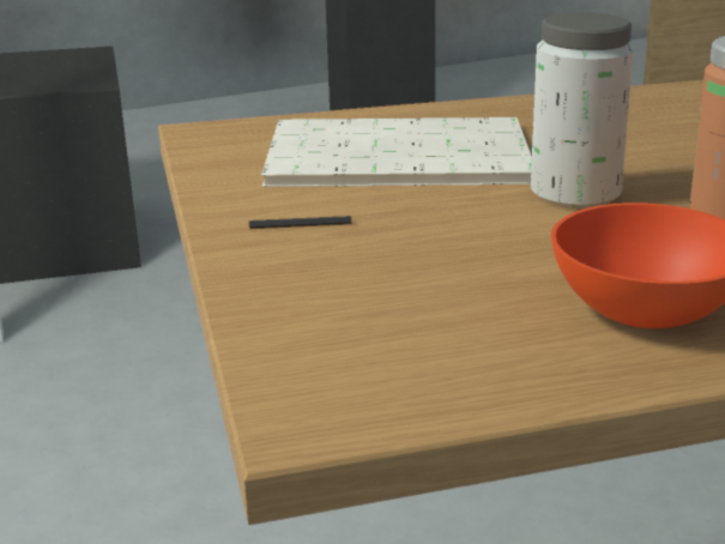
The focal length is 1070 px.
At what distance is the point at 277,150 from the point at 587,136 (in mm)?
278

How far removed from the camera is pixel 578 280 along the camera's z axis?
62.5 centimetres

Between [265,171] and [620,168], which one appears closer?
[620,168]

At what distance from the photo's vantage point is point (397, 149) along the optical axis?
0.926 metres

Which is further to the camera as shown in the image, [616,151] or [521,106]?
[521,106]

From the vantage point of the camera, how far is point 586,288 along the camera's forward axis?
622mm

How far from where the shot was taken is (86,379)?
2.167m

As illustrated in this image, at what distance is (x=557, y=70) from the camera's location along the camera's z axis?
2.555 feet

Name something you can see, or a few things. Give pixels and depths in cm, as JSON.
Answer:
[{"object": "book", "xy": [398, 152], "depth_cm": 91.8}, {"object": "bowl", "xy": [652, 257], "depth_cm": 69.8}]

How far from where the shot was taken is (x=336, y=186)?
0.876 metres

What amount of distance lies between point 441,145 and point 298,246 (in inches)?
8.72

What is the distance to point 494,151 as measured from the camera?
0.916 meters

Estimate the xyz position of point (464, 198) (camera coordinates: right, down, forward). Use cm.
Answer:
(8.1, -5.8, 84.6)

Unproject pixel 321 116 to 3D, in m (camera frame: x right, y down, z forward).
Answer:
(-0.040, -0.152, 1.055)

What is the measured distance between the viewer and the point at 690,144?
957 mm

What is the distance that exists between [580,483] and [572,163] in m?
1.114

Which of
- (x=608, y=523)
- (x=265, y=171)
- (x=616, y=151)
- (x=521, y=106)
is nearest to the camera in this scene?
(x=616, y=151)

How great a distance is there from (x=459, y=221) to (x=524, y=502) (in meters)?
1.062
